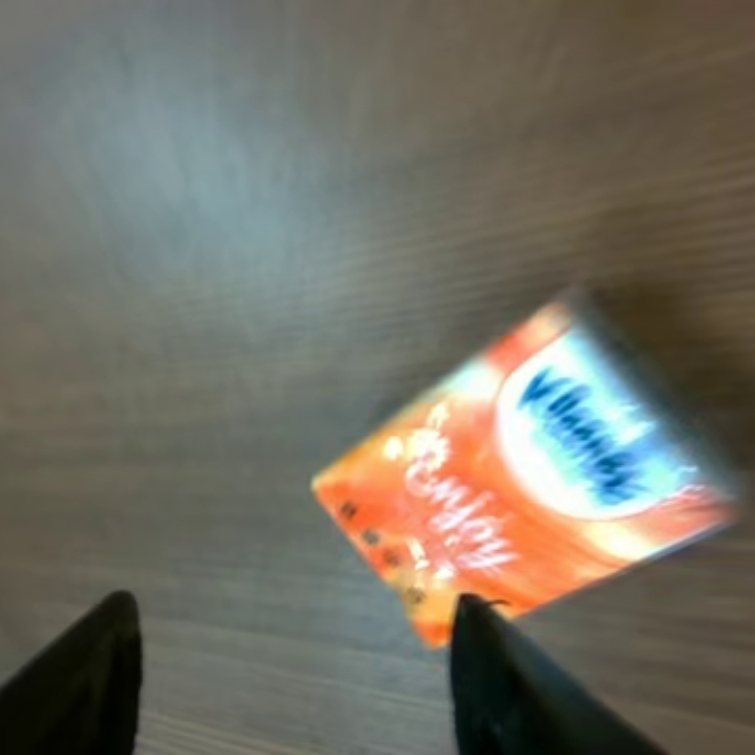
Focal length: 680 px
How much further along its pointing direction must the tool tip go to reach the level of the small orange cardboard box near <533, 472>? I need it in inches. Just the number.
1.7
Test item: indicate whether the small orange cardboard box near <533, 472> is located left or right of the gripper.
right
